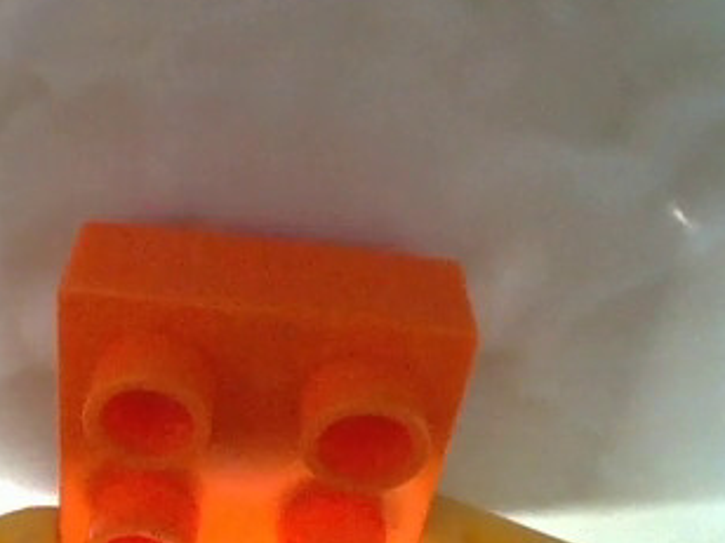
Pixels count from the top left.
Input: Less than 21 centimetres from the camera: is that where the spot at pixel (688, 504) is? True or false?
Output: True.
Input: What's the range from the camera to the spot at pixel (544, 266)? (in cm)
Output: 8.3 centimetres from the camera.
Input: Is the spot at pixel (686, 457) further back in the scene than the orange brick @ (257, 400)? True or false?
Output: True.
